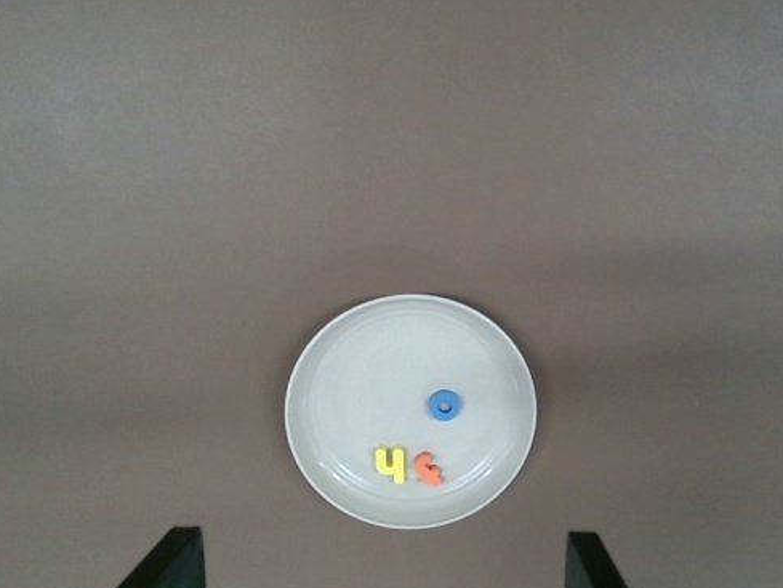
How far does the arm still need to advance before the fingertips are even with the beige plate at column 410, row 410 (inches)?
13.5 in
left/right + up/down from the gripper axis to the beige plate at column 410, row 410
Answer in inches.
left: 0.1 in, then down: 2.2 in
